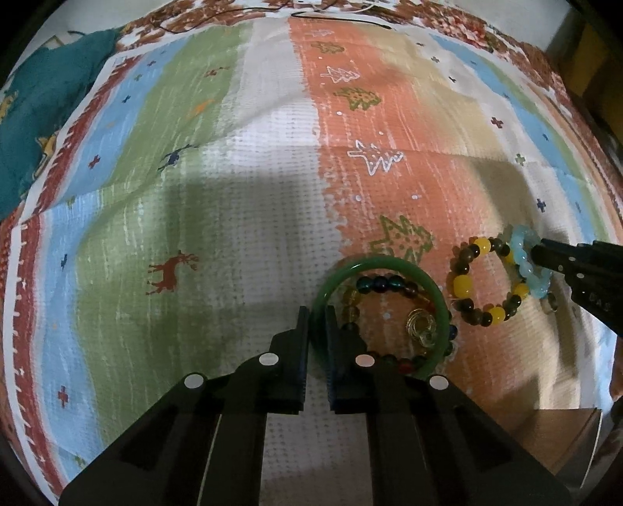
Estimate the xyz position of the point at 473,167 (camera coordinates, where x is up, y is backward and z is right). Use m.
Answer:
(0.079, -0.166, 0.138)

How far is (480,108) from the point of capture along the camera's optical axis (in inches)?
7.98

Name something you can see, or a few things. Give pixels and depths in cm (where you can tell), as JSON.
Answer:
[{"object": "striped cloth", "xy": [241, 187], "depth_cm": 14.2}, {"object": "green bangle", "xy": [384, 264]}, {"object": "yellow-brown bead bracelet", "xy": [467, 280]}]

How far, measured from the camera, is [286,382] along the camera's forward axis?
0.07 m

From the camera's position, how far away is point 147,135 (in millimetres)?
160

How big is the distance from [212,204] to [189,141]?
0.204ft

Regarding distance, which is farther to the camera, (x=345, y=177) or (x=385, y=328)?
(x=345, y=177)

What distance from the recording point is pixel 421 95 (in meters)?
0.20

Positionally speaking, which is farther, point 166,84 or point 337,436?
point 166,84

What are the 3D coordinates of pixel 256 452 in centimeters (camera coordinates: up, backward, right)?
(-4.6, -4.1, -1.4)

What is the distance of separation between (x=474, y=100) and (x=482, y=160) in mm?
128

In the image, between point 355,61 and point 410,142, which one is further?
point 355,61

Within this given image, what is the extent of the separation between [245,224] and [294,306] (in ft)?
0.18

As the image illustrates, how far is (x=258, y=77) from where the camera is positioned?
0.19 m

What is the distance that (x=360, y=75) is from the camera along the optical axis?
0.20 m

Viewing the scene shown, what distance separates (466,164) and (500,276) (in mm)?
100

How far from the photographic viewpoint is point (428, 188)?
0.500 ft

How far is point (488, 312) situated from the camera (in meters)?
0.12
